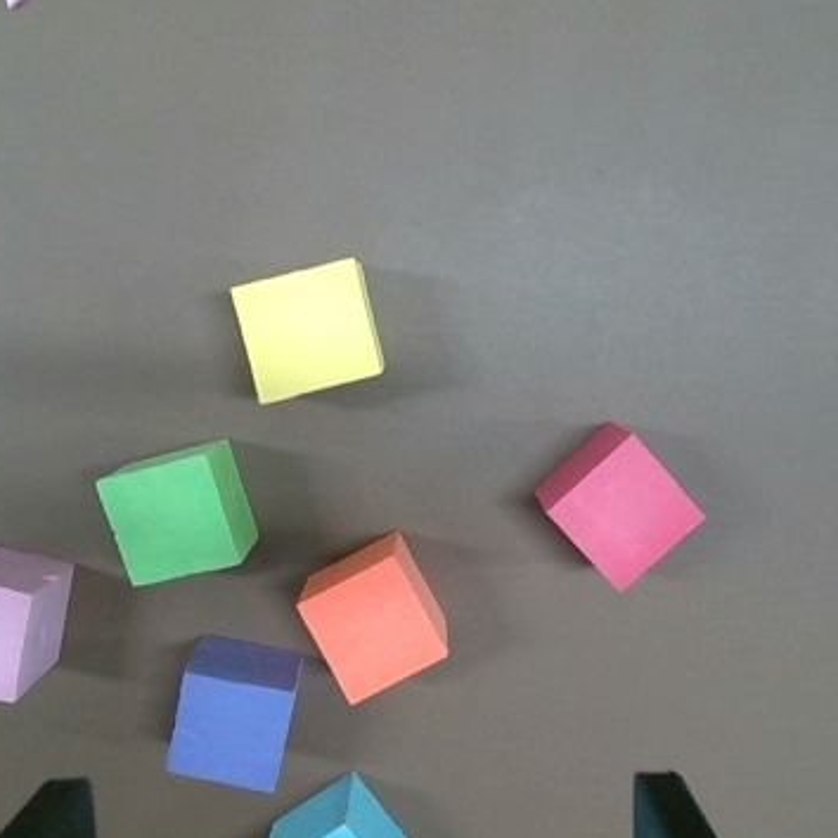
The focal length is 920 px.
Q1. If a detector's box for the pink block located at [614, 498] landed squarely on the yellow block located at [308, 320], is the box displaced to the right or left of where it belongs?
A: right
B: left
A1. B: left

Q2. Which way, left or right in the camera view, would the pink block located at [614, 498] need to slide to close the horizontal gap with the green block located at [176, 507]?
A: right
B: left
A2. B: left

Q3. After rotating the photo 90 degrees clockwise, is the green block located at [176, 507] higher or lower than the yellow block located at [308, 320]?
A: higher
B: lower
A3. A: higher

